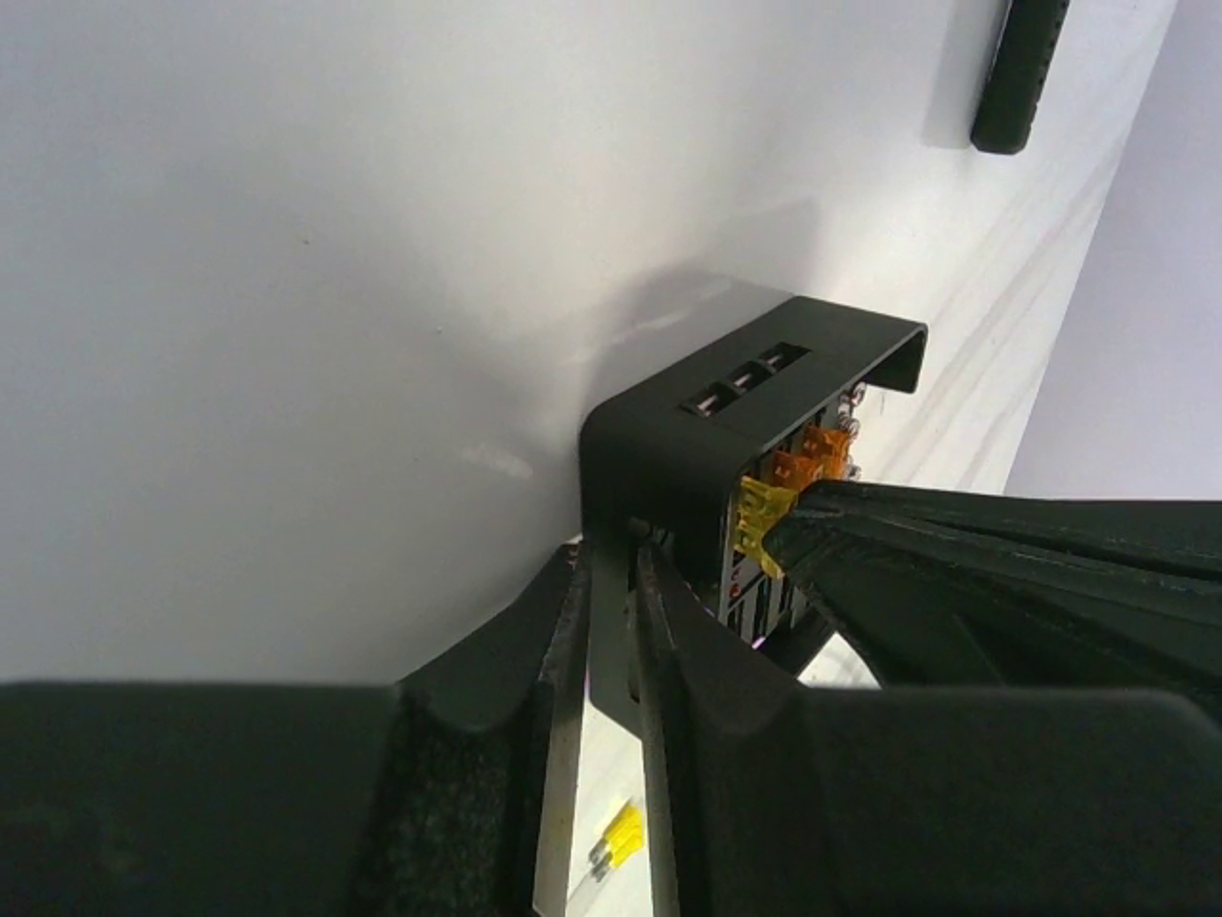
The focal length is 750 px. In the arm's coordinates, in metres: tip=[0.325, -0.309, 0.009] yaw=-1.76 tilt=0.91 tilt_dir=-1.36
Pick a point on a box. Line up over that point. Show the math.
Box: pixel (749, 388)
Spot straight below the gripper: (580, 551)
Error right in the image ≈ 0.038 m
Error up in the image ≈ 0.026 m
Image right, in the arm's axes = (cos(yaw), sin(yaw)) = (cos(-1.76), sin(-1.76)) = (-0.188, -0.982)
Image up, in the arm's axes = (-sin(yaw), cos(yaw)) = (0.982, -0.188)
Move = error right · image right + error up · image up = 0.038 · (-0.188, -0.982) + 0.026 · (0.982, -0.188) = (0.018, -0.042) m
Target = tip + move = (0.325, -0.309) + (0.018, -0.042) = (0.343, -0.351) m
Length of the move = √(0.018² + (-0.042)²) = 0.046 m
Lined up before moving (within 0.02 m)? 0.046 ≥ 0.02, so no
